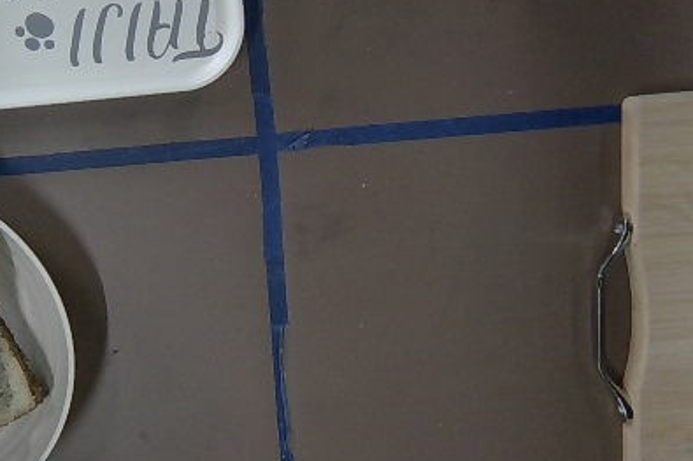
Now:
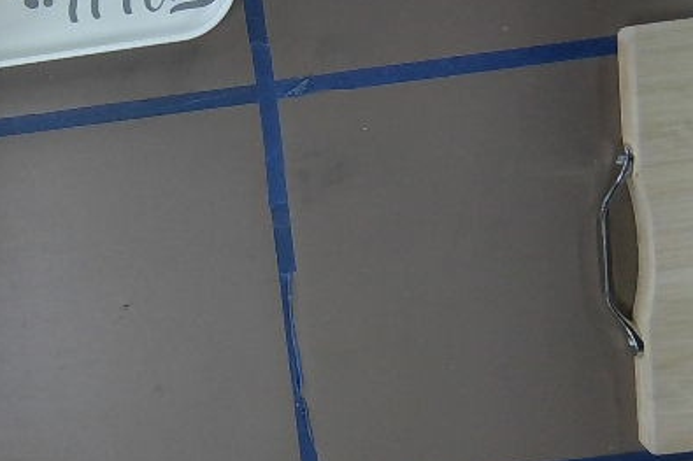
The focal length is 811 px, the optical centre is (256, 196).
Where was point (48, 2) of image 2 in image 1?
[49, 45]
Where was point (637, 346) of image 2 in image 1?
[627, 414]
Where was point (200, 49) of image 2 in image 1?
[202, 100]
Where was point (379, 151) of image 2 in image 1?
[378, 209]
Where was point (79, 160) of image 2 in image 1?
[74, 204]
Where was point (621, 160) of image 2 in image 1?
[620, 229]
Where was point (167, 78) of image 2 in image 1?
[167, 126]
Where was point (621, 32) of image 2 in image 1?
[626, 102]
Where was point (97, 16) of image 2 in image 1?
[98, 61]
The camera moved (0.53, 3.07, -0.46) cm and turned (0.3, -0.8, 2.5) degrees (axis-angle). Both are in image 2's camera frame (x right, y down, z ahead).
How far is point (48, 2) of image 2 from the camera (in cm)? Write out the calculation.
Same point in image 1: (49, 45)
Lens distortion: small
Without the rotation = (49, 45) rotated by (-0.3, 0.8, -2.5) degrees = (55, 59)
Disparity in y = 59 - 2 = 57 px
Pixels from centre = 59 - 196 = -137 px
Depth = (focal length · move down - pixels from centre · move ahead) / disparity = (811 · 3.07 - (-137) · (-0.46)) / 57 = (2489.77 - 63.02) / 57 = 2426.75 / 57 = 42.6 cm
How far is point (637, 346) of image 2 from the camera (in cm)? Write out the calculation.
Same point in image 1: (627, 414)
Lens distortion: small
Without the rotation = (627, 414) rotated by (-0.3, 0.8, -2.5) degrees = (651, 403)
Disparity in y = 403 - 346 = 57 px
Pixels from centre = 403 - 196 = 207 px
Depth = (focal length · move down - pixels from centre · move ahead) / disparity = (811 · 3.07 - 207 · (-0.46)) / 57 = (2489.77 - (-95.22)) / 57 = 2584.99 / 57 = 45.4 cm
